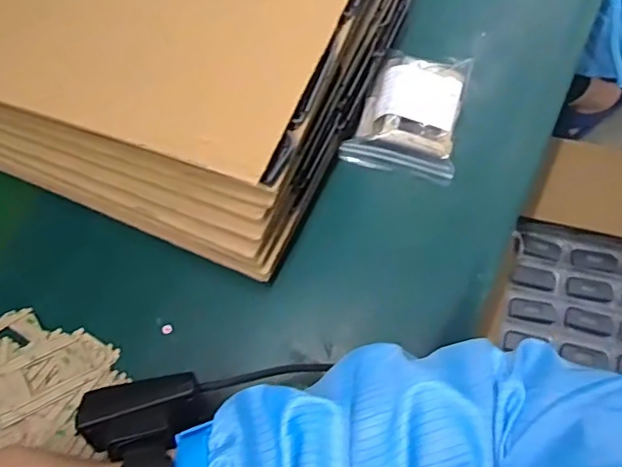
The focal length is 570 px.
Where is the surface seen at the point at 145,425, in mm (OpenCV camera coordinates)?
(-93, 109, 321)

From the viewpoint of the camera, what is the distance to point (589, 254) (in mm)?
1000

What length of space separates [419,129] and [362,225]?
88 millimetres

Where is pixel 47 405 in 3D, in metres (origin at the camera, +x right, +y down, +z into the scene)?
(-0.182, 0.119, 0.394)

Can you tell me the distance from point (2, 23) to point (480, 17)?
386mm

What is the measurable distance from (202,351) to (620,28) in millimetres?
798

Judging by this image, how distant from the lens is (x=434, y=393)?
31.2cm

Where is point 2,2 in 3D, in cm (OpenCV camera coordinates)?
(-20.5, -15.3, 38.6)

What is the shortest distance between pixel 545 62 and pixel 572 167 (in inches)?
22.16

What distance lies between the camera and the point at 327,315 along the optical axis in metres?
0.426

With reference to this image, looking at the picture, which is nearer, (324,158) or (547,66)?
(324,158)

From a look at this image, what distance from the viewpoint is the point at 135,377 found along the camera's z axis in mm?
400

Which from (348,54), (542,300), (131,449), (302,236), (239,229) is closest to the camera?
(131,449)

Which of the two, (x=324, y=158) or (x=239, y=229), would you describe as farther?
(x=324, y=158)

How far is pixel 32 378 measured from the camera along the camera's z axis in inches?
15.74

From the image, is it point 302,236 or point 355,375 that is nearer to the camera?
point 355,375

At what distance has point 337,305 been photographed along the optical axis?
1.408ft

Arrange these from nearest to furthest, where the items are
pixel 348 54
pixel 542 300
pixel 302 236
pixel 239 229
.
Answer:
1. pixel 239 229
2. pixel 348 54
3. pixel 302 236
4. pixel 542 300

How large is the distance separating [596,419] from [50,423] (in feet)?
1.105

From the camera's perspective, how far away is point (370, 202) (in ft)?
1.492

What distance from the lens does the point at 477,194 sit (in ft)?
1.441

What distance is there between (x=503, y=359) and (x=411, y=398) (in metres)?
0.065

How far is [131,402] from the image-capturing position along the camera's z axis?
0.331 metres
